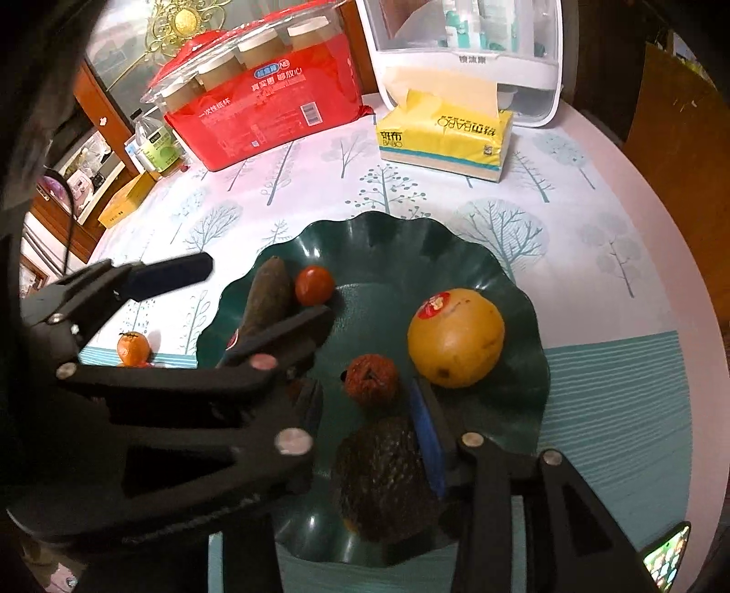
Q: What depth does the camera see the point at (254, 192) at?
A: 31.2 cm
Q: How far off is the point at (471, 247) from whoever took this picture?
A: 17.5 cm
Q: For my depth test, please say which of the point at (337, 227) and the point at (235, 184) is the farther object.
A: the point at (235, 184)
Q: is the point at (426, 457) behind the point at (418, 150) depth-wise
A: no
